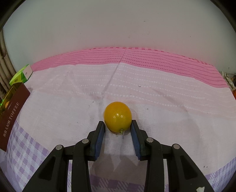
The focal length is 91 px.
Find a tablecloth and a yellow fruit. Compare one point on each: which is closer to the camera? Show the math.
Tablecloth: pixel (162, 103), depth ≈ 14.1 cm
Yellow fruit: pixel (118, 118), depth ≈ 10.2 cm
Comparison: 10.2 < 14.1
Closer to the camera: yellow fruit
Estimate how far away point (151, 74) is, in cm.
19.5
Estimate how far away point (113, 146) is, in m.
0.10
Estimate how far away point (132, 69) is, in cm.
20.6
